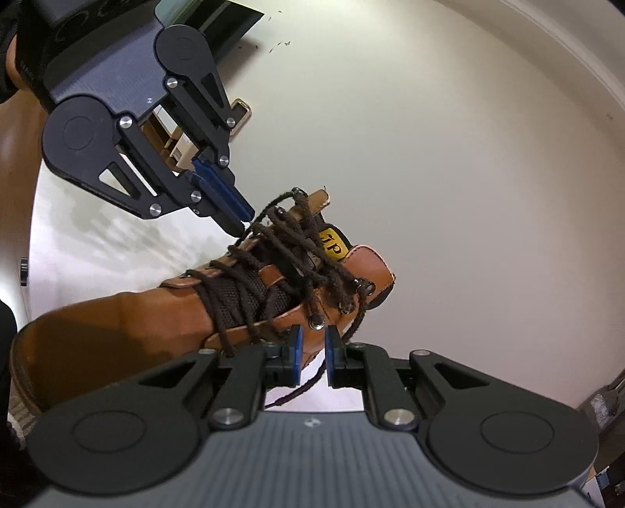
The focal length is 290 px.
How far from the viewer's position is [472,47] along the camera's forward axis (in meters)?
1.258

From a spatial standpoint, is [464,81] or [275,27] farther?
[275,27]

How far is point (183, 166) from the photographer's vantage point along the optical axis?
207.1 cm

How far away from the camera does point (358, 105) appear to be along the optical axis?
1.647 meters

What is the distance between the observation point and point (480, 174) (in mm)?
1348

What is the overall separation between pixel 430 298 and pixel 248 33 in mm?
2696

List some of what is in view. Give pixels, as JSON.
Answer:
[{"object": "lace", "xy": [273, 269]}, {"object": "yellow tag", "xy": [332, 245]}]

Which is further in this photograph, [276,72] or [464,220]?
[276,72]

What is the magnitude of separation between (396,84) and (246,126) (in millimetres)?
1171

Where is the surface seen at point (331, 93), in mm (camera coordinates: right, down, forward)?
(124, -1181, 1719)

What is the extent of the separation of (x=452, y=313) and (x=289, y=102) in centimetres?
177.8

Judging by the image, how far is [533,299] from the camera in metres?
1.253

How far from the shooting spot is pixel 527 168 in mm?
1213

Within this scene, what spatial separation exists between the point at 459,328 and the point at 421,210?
0.697m

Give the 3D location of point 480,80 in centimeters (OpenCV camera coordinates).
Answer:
(102.1, -114.5, 127.6)

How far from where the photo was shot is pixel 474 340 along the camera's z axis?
141.3cm

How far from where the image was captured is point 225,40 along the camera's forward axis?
1.885m
